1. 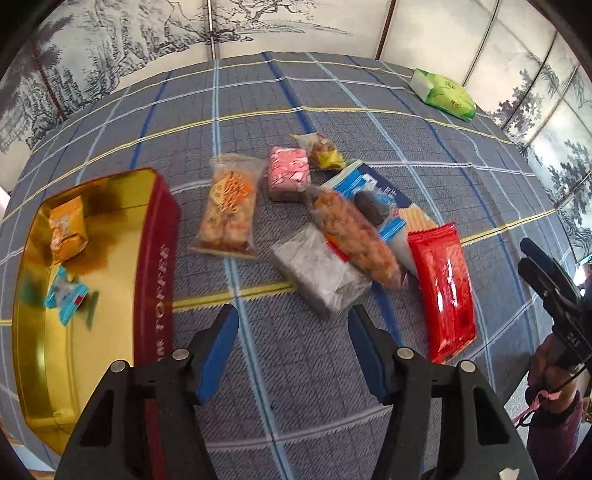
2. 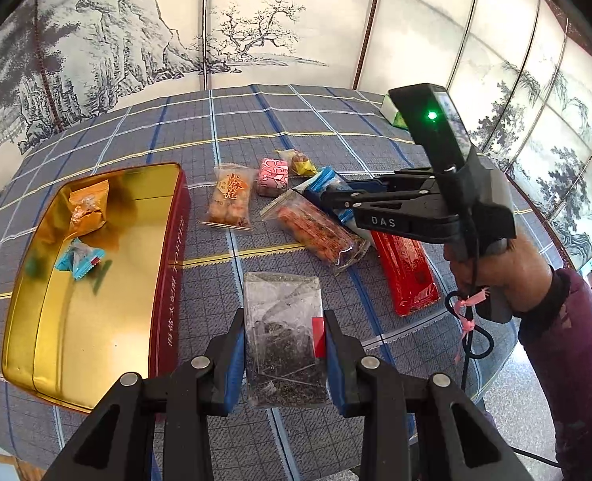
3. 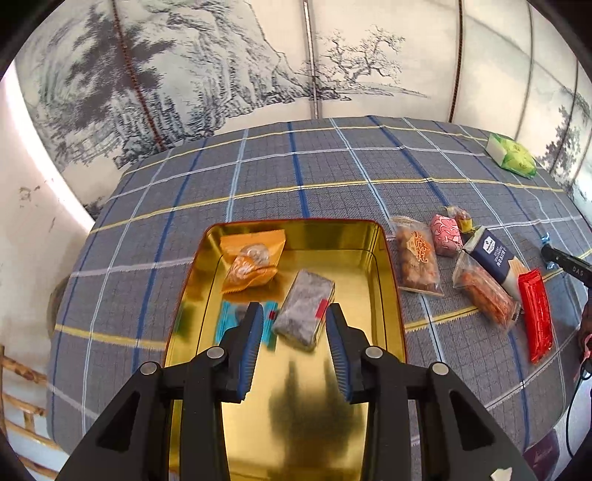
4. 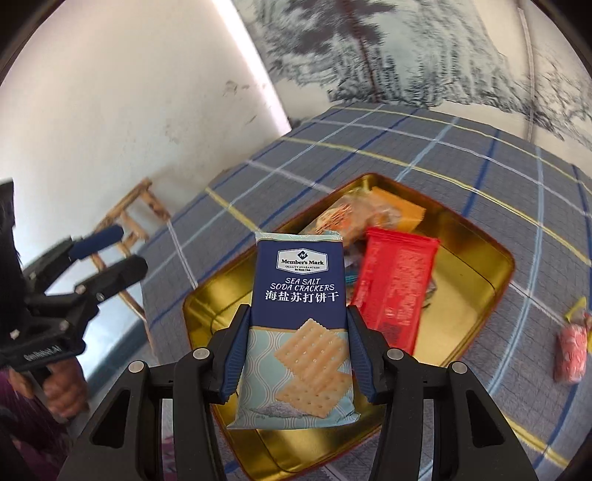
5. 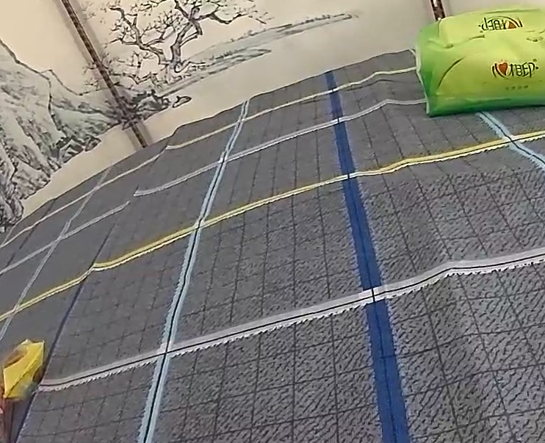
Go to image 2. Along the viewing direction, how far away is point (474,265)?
About 14.1cm.
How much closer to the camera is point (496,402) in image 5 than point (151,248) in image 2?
9.6cm.
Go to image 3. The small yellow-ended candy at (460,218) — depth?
About 23.3cm.
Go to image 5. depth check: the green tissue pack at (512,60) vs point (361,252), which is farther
The green tissue pack at (512,60).
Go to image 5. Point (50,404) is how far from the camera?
About 22.1cm.
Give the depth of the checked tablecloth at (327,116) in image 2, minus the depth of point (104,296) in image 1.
30.7cm.
